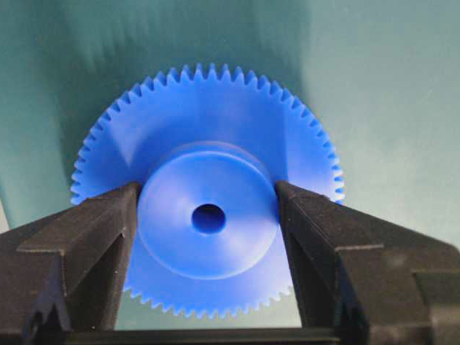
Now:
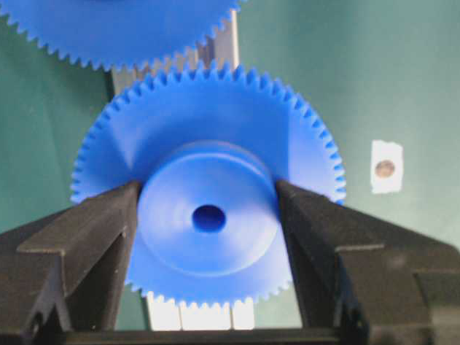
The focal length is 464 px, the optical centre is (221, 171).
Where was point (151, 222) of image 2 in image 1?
moved
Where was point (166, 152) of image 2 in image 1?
moved
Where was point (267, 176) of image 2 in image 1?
moved
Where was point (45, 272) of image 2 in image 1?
on the gripper
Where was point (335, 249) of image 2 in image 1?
on the gripper
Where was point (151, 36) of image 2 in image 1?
out of view
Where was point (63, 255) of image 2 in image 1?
on the gripper
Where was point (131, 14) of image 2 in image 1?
out of view
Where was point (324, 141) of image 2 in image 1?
moved
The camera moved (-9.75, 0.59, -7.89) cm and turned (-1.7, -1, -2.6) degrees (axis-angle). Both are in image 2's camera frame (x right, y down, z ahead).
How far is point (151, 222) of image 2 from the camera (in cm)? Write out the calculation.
Same point in image 1: it moved, so can't triangulate
Depth by eye ≈ 16.3 cm
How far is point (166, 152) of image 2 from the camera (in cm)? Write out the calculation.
Same point in image 1: it moved, so can't triangulate
Depth by eye ≈ 16.6 cm
